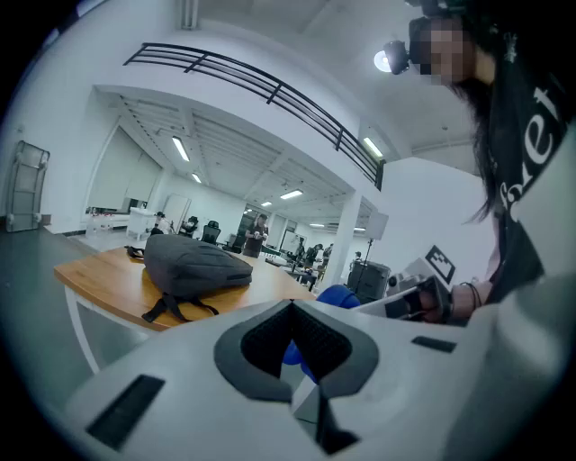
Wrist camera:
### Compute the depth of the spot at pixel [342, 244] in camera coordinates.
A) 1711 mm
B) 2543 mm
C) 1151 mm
B

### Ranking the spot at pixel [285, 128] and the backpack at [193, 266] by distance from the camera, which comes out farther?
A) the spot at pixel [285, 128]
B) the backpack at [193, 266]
A

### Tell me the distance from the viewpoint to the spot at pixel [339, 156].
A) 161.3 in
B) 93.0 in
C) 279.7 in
B

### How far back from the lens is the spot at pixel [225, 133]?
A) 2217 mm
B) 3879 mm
A

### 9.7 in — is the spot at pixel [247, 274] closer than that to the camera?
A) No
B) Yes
A

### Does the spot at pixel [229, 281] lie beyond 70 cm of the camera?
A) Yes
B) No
B

